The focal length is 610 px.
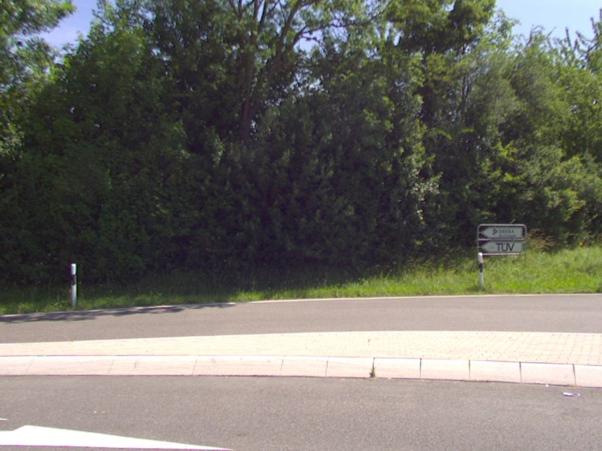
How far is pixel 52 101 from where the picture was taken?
17224mm

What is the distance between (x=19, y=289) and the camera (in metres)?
16.8

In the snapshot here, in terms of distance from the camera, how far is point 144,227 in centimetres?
1731

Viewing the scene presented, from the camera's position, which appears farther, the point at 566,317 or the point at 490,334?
the point at 566,317

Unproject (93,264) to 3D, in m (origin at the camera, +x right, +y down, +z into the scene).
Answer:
(-5.86, 1.09, 17.16)

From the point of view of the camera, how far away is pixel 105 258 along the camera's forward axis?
56.2ft

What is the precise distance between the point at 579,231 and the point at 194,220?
13.6 meters

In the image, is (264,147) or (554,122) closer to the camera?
(264,147)

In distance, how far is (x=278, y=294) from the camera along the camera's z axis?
1546cm

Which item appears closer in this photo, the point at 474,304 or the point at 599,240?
the point at 474,304

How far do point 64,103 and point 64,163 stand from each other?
5.98 feet

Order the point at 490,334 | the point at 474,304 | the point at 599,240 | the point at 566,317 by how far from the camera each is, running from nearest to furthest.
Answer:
the point at 490,334 < the point at 566,317 < the point at 474,304 < the point at 599,240

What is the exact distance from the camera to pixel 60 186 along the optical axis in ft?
54.0

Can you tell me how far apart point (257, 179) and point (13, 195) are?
6722 mm

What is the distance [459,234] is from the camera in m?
20.3

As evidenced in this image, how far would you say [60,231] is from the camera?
16.9m

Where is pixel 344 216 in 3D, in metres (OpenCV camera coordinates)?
(1.23, -0.27, 17.42)

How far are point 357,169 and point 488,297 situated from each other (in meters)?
6.28

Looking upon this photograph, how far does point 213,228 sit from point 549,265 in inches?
416

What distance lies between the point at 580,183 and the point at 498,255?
5278mm

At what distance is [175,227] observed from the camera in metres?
17.5

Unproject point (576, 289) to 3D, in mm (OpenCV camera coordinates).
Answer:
(7178, 1611, 15874)

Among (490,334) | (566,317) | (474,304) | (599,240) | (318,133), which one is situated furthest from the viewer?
(599,240)
